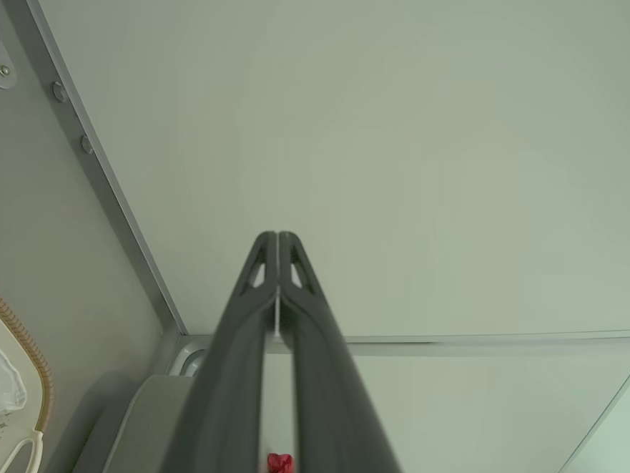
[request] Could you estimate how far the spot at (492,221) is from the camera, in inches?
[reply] 27 in
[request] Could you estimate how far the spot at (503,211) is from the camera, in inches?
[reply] 26 in
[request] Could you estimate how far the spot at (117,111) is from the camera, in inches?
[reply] 22 in
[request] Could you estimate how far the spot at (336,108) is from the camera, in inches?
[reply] 22 in
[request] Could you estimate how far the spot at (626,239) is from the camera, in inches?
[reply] 27 in
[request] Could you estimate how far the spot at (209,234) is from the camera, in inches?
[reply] 28 in
